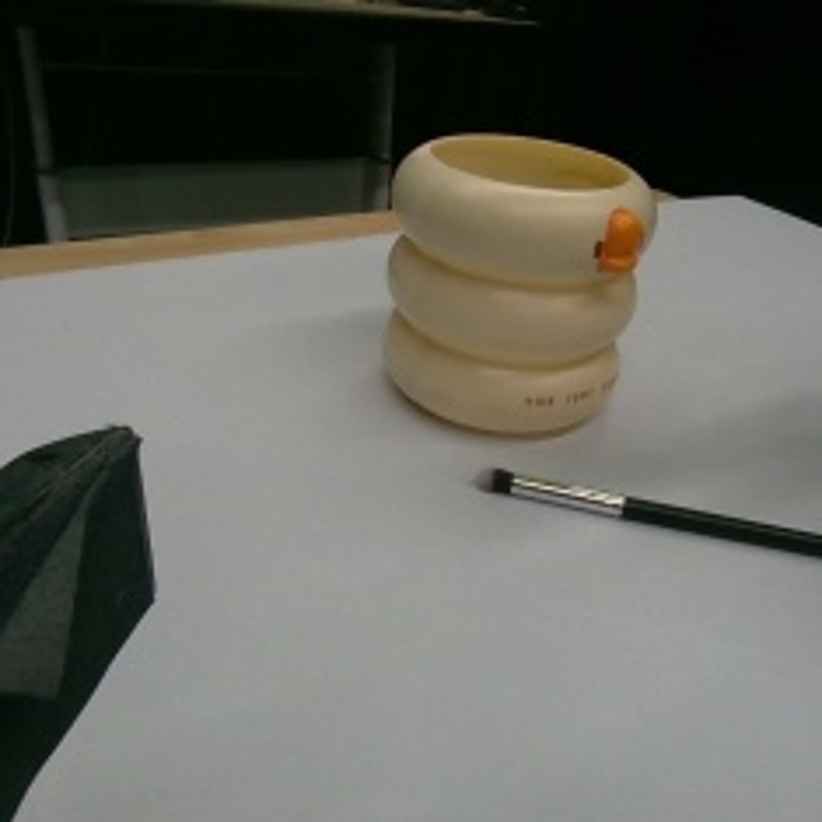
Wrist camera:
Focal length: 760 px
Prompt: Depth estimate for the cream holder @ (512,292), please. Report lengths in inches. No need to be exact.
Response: 11 in.

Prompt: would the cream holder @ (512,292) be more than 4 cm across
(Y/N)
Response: Y.

